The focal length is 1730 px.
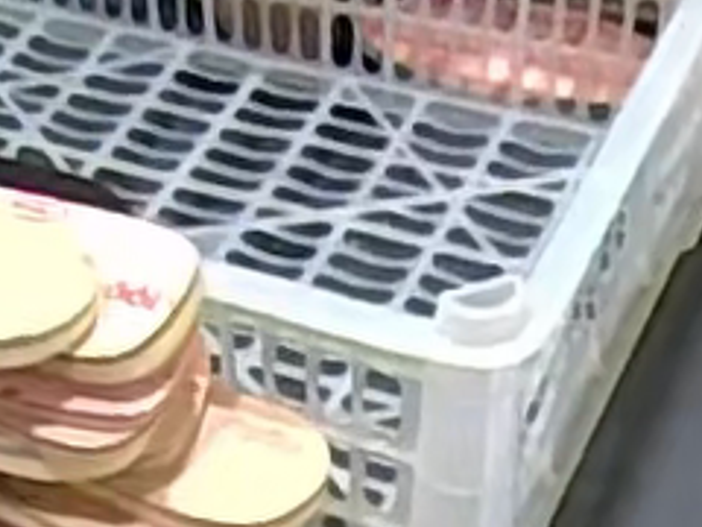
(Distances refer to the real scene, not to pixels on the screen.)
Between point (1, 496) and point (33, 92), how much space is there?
35.8 cm

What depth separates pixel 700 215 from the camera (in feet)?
2.500

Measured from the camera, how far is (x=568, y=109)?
801mm

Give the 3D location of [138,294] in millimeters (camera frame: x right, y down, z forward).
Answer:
(-58, 8, 476)

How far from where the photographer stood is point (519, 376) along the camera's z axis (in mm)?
489

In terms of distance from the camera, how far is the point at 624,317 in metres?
0.691

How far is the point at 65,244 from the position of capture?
479mm

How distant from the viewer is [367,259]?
0.732 metres

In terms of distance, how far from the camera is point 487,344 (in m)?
0.484

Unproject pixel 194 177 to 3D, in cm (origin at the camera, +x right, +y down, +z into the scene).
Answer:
(-7.0, -3.9, 77.6)

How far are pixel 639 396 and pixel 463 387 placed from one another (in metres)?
0.186

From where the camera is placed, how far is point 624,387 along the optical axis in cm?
66.6

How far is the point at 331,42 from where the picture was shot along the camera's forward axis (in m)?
0.819

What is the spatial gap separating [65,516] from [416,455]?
4.23 inches

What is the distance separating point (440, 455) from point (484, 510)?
2.4 centimetres

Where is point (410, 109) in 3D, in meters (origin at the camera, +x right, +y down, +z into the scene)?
(0.026, -0.069, 0.797)

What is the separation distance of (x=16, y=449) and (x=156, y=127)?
0.346 m
